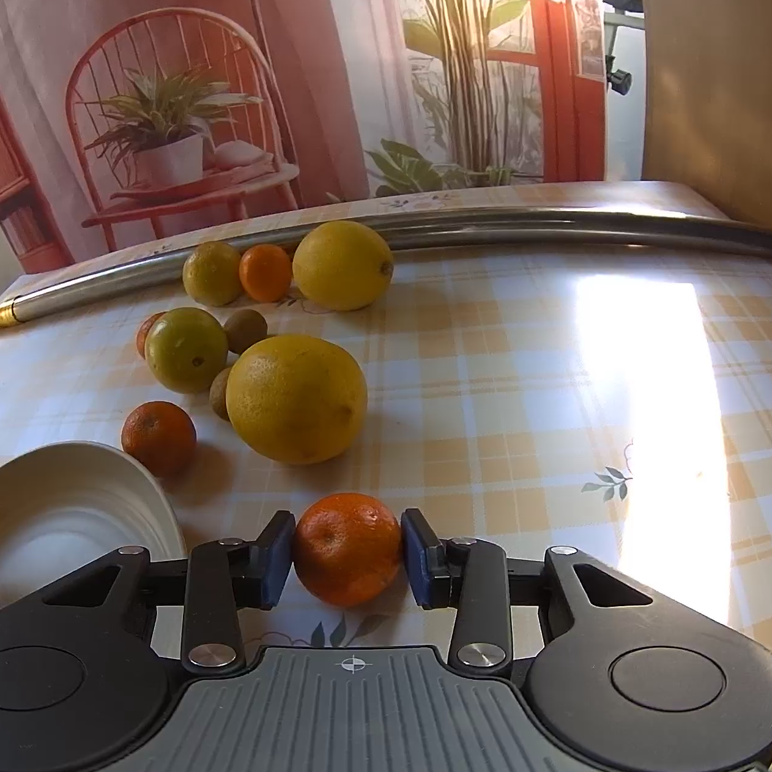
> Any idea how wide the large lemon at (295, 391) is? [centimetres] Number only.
6.6
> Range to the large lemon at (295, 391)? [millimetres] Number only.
197
